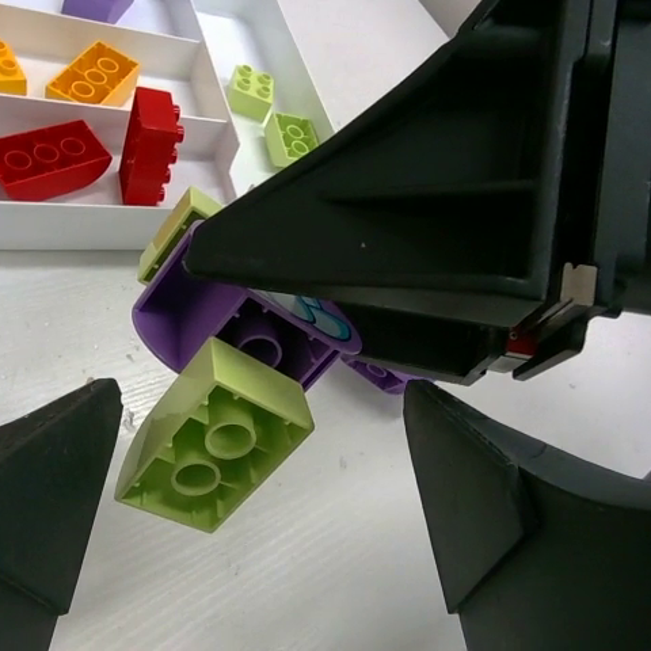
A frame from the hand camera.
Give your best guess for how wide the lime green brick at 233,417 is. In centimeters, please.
~3.4cm

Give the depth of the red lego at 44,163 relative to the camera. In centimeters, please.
~28.4cm

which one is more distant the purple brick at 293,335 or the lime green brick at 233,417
The purple brick

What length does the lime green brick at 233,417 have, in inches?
~1.9in

